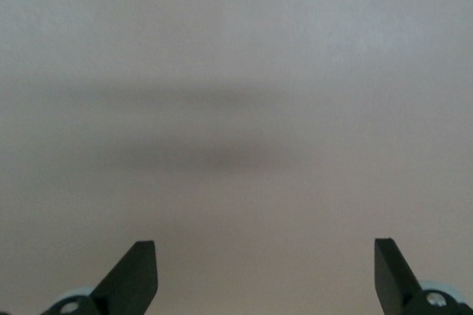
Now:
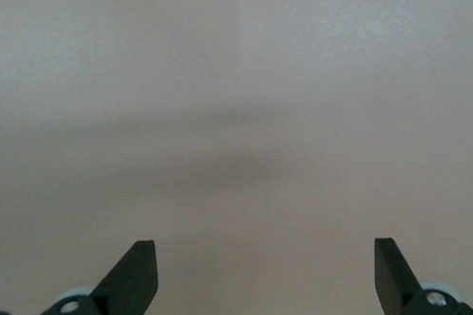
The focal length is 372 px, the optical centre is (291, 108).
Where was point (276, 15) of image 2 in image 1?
[263, 12]
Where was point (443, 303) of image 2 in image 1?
on the gripper
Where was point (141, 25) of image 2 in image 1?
[103, 5]
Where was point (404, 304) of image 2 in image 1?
on the gripper
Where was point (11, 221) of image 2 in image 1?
out of view
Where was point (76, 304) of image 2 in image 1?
on the gripper
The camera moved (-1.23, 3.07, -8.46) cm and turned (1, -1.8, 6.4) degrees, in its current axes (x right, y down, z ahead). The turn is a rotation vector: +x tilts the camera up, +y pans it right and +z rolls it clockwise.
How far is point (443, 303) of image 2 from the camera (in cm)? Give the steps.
In image 1: it moves with the camera, so can't triangulate
Depth ≈ 10.1 cm
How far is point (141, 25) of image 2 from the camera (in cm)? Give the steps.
In image 1: (103, 5)
Lens distortion: small
Without the rotation = (103, 5) rotated by (-1, 1.8, -6.4) degrees = (108, 34)
Disparity in x = 108 - 141 = -33 px
Pixels from centre = 108 - 291 = -183 px
Depth = (focal length * move right - pixels from centre * move ahead) / disparity = (372 * (-1.23) - (-183) * (-8.46)) / (-33) = (-457.56 - 1548.18) / (-33) = -2005.74 / (-33) = 60.8 cm
